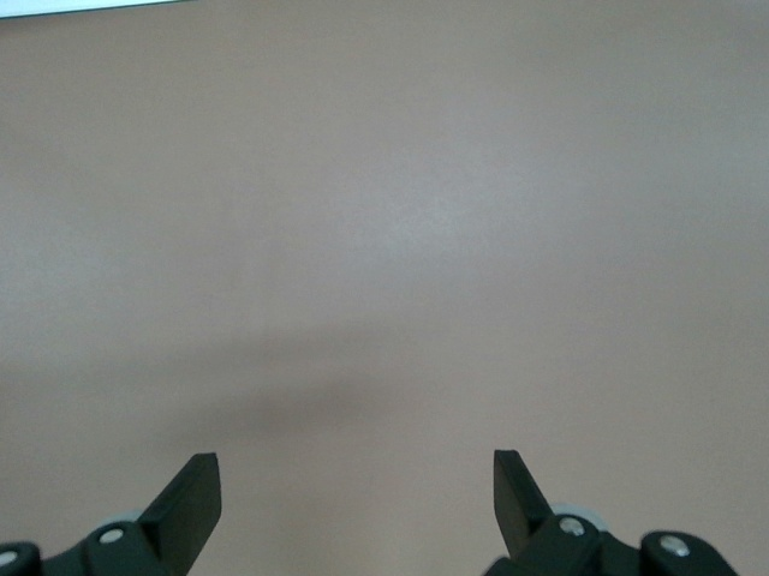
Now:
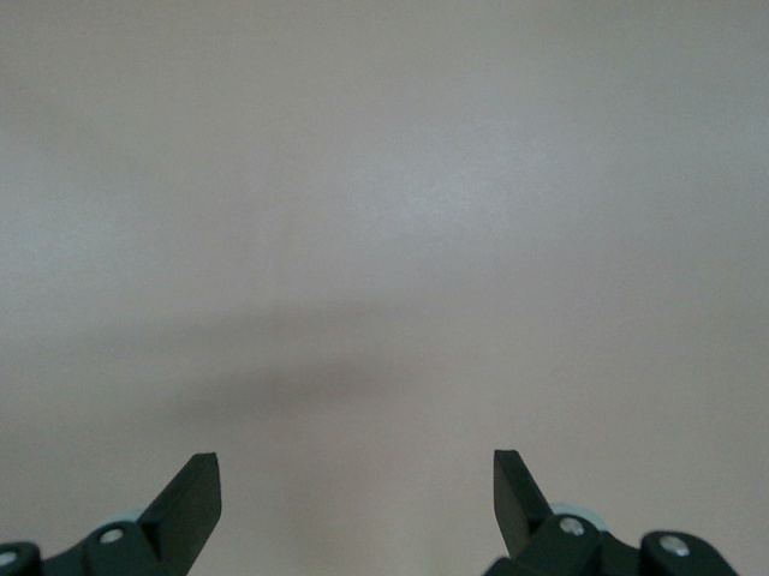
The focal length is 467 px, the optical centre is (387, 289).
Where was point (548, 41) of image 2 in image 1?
[518, 73]
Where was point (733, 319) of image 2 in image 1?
[709, 330]
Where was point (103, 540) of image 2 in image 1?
on the gripper
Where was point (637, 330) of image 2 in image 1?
[618, 344]
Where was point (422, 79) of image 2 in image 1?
[400, 112]
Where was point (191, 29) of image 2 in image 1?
[177, 70]
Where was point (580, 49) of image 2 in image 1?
[549, 79]
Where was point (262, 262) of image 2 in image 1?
[250, 291]
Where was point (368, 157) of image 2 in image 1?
[351, 187]
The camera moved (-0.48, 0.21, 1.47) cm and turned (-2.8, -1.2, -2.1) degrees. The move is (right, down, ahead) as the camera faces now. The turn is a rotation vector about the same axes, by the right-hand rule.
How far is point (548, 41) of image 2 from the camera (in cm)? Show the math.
Match in image 1: (518, 73)
Lens distortion: small
Without the rotation = (518, 73) rotated by (2.8, 1.2, 2.1) degrees = (540, 48)
Shift in x = 540 - 548 = -8 px, too small to triangulate
Depth by eye ≈ 58.0 cm
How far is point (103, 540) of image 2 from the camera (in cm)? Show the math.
Match in image 1: it moves with the camera, so can't triangulate
Depth by eye ≈ 10.3 cm
